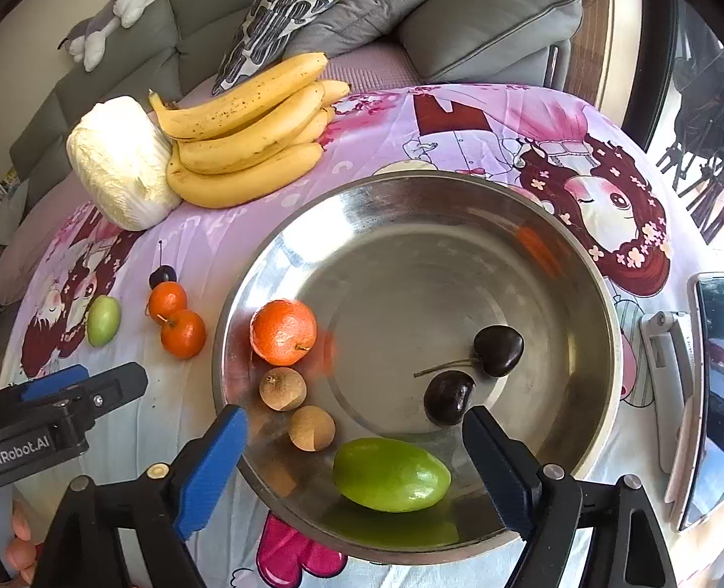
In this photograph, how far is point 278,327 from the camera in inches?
6.39

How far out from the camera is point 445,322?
0.183m

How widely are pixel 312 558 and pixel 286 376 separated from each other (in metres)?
0.106

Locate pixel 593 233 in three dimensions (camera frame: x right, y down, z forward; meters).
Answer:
(0.178, -0.051, 0.185)

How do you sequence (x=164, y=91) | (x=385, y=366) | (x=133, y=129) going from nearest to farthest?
(x=385, y=366)
(x=133, y=129)
(x=164, y=91)

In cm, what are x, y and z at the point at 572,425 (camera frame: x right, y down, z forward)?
(11.2, 6.6, 12.3)

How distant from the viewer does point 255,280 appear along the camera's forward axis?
193 millimetres

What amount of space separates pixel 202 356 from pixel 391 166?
22.3cm

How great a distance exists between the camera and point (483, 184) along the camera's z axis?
0.189m

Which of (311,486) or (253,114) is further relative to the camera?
(253,114)

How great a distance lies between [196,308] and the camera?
0.226 m

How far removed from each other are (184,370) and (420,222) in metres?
0.206

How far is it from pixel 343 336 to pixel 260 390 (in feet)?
0.201

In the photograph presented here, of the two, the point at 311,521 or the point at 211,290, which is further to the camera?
the point at 211,290

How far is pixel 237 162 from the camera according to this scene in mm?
253

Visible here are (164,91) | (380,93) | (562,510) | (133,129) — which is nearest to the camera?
(562,510)

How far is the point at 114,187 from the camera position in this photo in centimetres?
22.2

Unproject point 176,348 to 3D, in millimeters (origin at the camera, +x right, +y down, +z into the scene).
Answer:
(-132, 37, 189)

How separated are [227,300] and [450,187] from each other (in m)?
0.167

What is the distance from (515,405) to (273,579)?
0.564 feet

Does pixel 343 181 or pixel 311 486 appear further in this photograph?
pixel 343 181

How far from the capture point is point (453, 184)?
0.198 m

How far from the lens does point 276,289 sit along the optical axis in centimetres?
20.2
